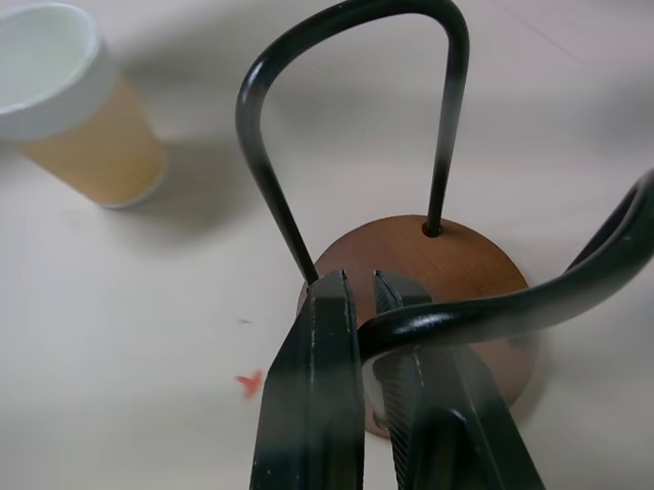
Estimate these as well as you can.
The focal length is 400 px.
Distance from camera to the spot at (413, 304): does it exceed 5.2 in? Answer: no
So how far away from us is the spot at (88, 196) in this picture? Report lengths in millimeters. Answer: 234 mm
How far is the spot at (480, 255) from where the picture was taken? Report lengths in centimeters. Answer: 17.1 cm
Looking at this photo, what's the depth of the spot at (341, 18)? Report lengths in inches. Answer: 3.0 in
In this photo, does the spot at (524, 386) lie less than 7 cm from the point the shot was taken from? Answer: no
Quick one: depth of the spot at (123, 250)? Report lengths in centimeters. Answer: 23.0 cm
